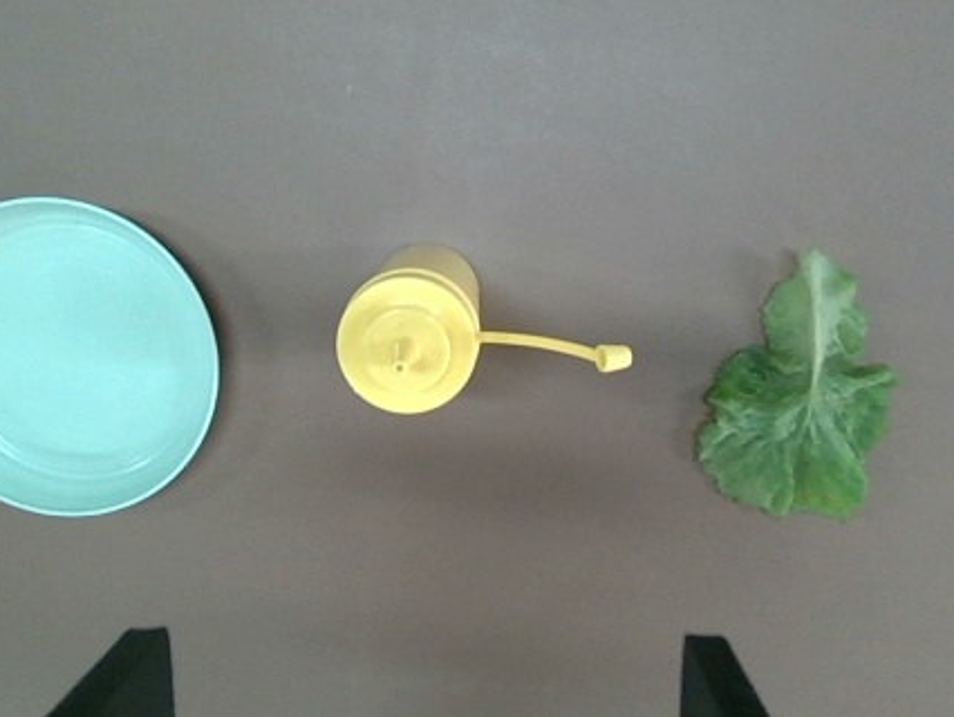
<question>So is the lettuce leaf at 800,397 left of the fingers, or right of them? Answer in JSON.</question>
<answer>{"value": "right"}</answer>
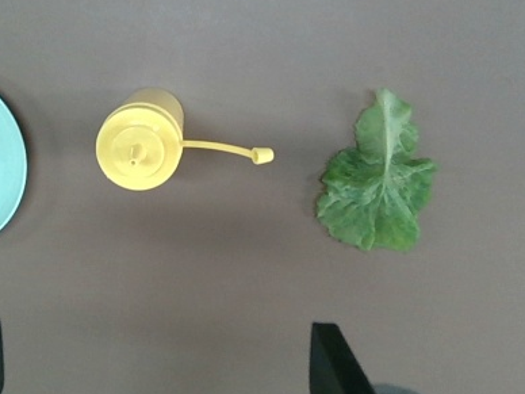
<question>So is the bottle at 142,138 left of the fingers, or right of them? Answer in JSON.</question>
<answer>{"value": "left"}</answer>
